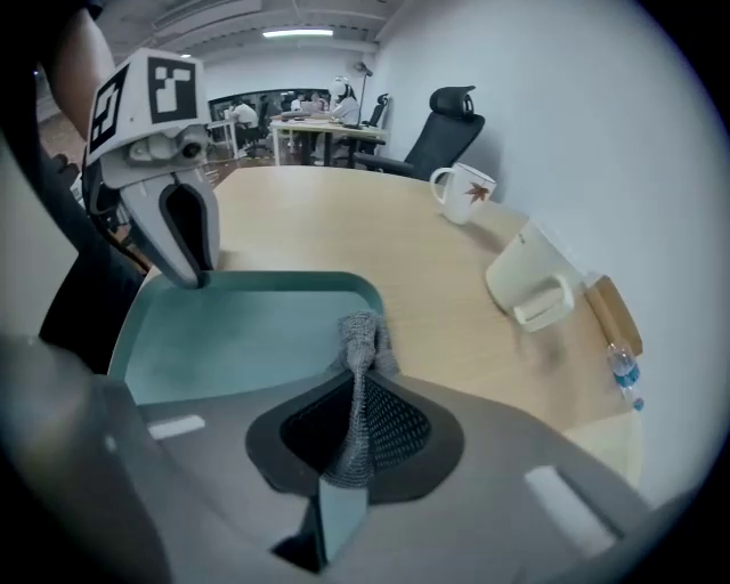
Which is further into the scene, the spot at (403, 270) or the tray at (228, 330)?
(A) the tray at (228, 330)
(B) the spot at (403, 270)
B

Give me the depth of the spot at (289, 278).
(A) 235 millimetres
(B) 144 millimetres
B

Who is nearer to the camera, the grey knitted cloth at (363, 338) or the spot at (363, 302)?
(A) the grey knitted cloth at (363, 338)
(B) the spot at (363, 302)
A

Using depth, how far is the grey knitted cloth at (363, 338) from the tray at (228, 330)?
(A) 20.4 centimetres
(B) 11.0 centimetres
B

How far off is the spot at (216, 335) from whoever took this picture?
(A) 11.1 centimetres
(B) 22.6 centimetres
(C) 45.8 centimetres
A

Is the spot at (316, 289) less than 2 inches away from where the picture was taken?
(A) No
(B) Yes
A

